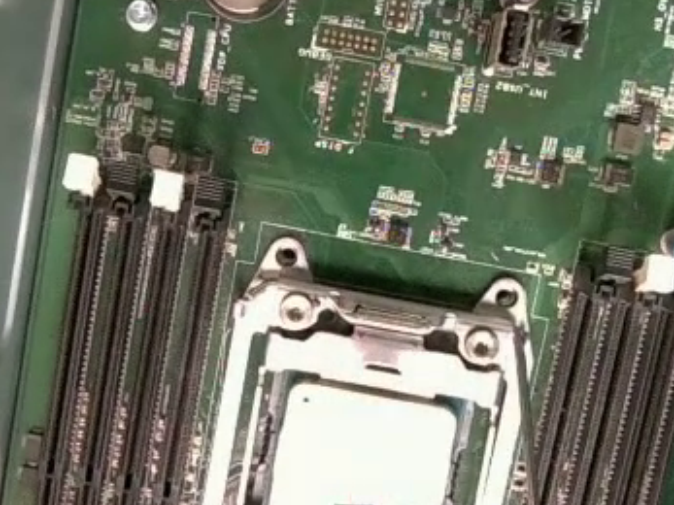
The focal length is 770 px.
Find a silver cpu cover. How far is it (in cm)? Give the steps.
Location: (362, 399)
Edges: (218, 410), (511, 472)
Apparent size = √((511 − 218)² + (472 − 410)²) = 299 px
Physical size ≈ 7.7 cm
Distance = focal length × physical size / apparent size = 770 × 7.7 / 299 = 19.8 cm
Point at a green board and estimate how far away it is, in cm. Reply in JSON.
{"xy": [370, 127], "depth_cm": 19.1}
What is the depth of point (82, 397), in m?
0.20
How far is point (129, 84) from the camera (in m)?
0.19
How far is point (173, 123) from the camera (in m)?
0.19
